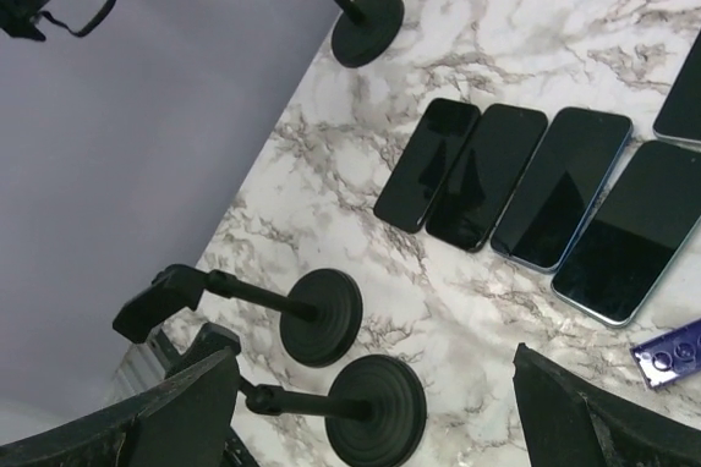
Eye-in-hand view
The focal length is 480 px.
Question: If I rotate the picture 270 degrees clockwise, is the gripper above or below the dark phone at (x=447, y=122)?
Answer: below

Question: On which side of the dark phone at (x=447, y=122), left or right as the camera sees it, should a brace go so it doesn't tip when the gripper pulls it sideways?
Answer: left

